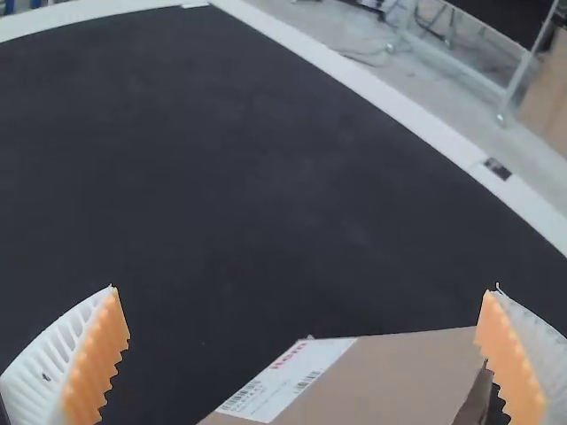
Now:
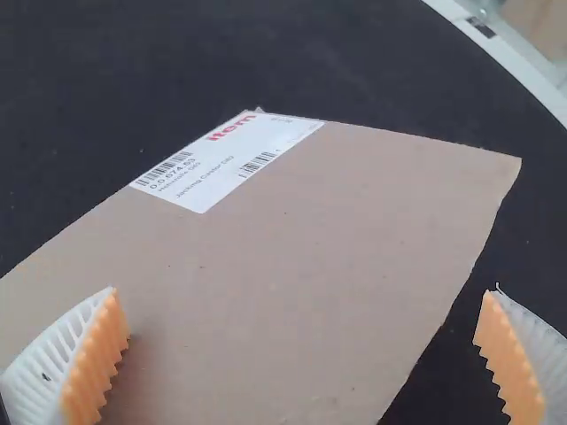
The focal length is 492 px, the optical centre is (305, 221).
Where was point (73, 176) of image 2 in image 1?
[148, 367]
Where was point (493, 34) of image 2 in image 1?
[509, 173]
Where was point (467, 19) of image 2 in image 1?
[484, 163]
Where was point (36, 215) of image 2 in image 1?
[119, 400]
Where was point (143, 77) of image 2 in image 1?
[197, 269]
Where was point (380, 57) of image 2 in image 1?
[406, 230]
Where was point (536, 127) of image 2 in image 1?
[547, 274]
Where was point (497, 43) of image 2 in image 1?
[513, 186]
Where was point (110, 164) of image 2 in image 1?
[179, 356]
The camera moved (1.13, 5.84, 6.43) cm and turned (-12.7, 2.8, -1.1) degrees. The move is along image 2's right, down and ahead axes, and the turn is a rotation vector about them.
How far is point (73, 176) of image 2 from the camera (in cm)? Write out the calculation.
Same point in image 1: (148, 367)
Lens distortion: too large to triangulate
Estimated depth ≈ 27.2 cm
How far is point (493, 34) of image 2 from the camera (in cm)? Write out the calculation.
Same point in image 1: (509, 173)
Lens distortion: too large to triangulate
Estimated depth ≈ 64.3 cm
